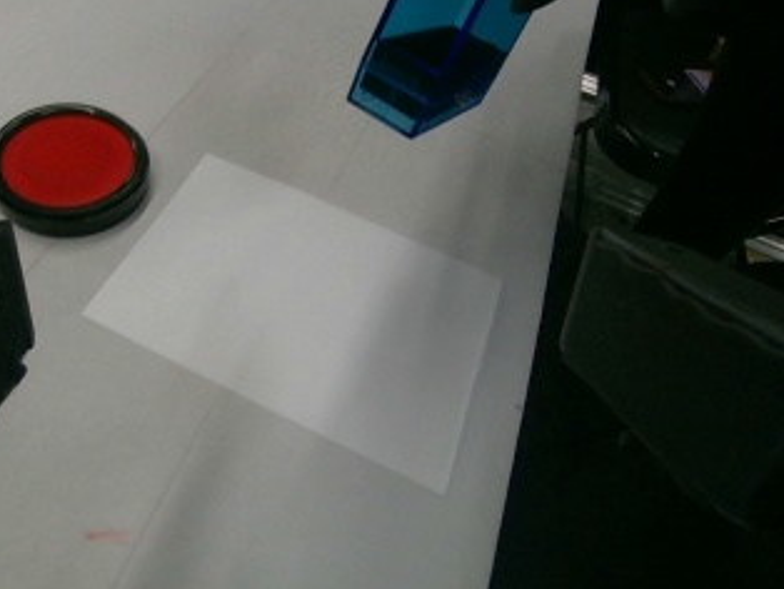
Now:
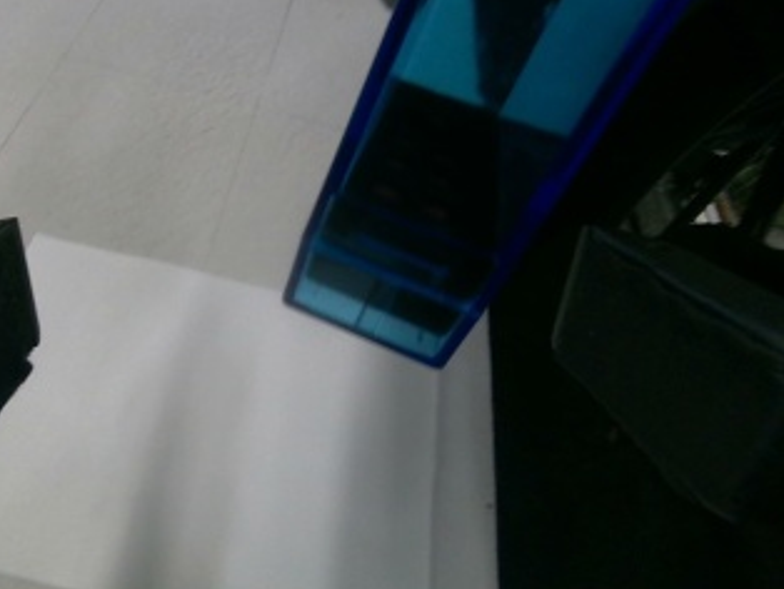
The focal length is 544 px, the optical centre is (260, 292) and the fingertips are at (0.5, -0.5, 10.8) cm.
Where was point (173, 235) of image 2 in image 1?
[306, 172]
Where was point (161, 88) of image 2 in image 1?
[310, 69]
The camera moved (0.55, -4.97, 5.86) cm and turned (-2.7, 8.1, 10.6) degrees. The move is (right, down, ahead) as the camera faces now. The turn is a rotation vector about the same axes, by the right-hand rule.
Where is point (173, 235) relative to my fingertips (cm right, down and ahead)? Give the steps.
In image 1: (306, 172)
Lens distortion: small
Without the rotation = (306, 172) rotated by (2.7, -8.1, -10.6) degrees = (204, 145)
Parallax in y = 145 - 235 = -90 px
Pixels from centre = 145 - 292 = -147 px
Depth = (focal length * move down - pixels from centre * move ahead) / parallax = (544 * (-4.97) - (-147) * 5.86) / (-90) = (-2703.68 - (-861.42)) / (-90) = -1842.26 / (-90) = 20.5 cm
Right of the camera = (x - centre x) * depth / focal length = (173 - 260) * 20.5 / 544 = -3.3 cm
Down from the camera = (y - centre y) * depth / focal length = (235 - 292) * 20.5 / 544 = -2.1 cm
From the fingertips = (right, down, depth) - fingertips = (-3.3, -2.1, 20.5) - (0.5, -0.5, 10.8) = (-3.8, -1.6, 9.7) cm
Between the fingers? no
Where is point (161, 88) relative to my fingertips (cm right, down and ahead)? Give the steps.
In image 1: (310, 69)
Lens distortion: small
Without the rotation = (310, 69) rotated by (2.7, -8.1, -10.6) degrees = (188, 40)
Parallax in y = 40 - 88 = -48 px
Pixels from centre = 40 - 292 = -252 px
Depth = (focal length * move down - pixels from centre * move ahead) / parallax = (544 * (-4.97) - (-252) * 5.86) / (-48) = (-2703.68 - (-1476.72)) / (-48) = -1226.96 / (-48) = 25.6 cm
Right of the camera = (x - centre x) * depth / focal length = (161 - 260) * 25.6 / 544 = -4.7 cm
Down from the camera = (y - centre y) * depth / focal length = (88 - 292) * 25.6 / 544 = -9.6 cm
From the fingertips = (right, down, depth) - fingertips = (-4.7, -9.6, 25.6) - (0.5, -0.5, 10.8) = (-5.2, -9.1, 14.8) cm
Between the fingers? no
